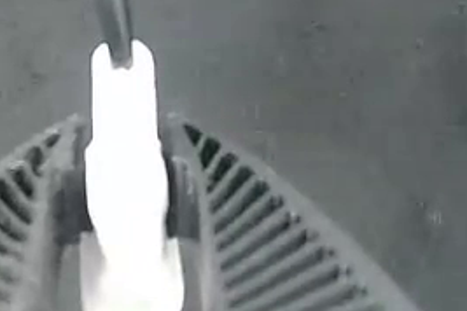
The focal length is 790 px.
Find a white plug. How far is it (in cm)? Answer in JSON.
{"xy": [132, 280], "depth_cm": 12.3}
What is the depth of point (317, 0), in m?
0.24
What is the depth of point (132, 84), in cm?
12.4
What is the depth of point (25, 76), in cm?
22.3
